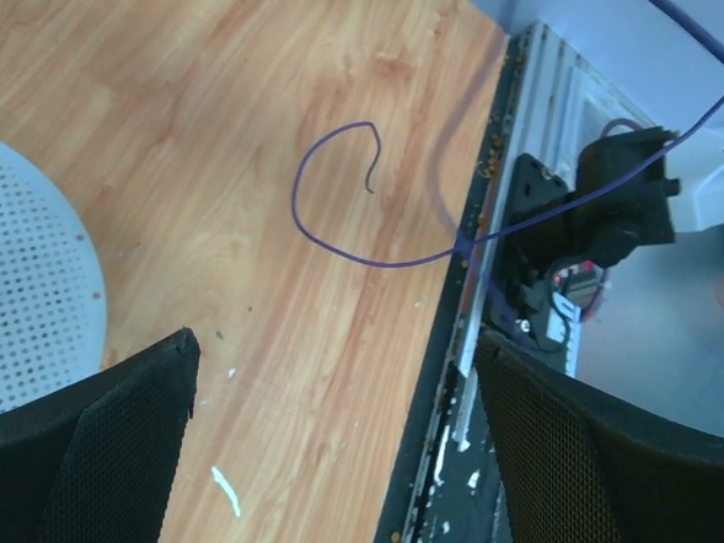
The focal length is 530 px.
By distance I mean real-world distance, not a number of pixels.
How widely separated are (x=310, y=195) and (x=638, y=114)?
534 millimetres

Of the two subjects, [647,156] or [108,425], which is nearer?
[108,425]

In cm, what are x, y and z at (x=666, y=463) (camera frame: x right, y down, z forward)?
(3.6, 2.3, 6.5)

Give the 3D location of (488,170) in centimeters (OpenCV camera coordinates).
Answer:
(12.5, -10.1, 53.3)

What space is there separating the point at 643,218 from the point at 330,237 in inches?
9.14

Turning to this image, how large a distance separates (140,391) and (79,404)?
0.058ft

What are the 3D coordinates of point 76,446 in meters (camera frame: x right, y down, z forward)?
(-0.044, 0.027, 0.079)

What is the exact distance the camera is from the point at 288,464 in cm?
34.4

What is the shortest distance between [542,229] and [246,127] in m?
0.27

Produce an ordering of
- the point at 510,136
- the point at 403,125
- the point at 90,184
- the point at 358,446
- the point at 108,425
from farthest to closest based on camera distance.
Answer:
1. the point at 510,136
2. the point at 403,125
3. the point at 358,446
4. the point at 90,184
5. the point at 108,425

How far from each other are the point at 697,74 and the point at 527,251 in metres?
0.39

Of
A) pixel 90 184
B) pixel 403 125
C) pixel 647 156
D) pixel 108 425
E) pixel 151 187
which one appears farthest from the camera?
pixel 403 125

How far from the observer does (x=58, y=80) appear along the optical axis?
1.089ft

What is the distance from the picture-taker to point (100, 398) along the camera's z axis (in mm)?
91

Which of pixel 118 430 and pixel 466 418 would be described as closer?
pixel 118 430

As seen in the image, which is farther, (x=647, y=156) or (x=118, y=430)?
(x=647, y=156)

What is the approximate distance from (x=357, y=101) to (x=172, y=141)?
172 millimetres

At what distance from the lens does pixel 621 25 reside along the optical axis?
2.095 ft

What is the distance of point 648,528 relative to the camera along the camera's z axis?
6.8 cm

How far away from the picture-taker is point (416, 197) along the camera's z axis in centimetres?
46.9

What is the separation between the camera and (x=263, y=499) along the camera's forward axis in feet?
1.08

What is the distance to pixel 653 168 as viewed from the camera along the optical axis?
0.39 metres

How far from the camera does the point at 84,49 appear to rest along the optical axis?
347mm
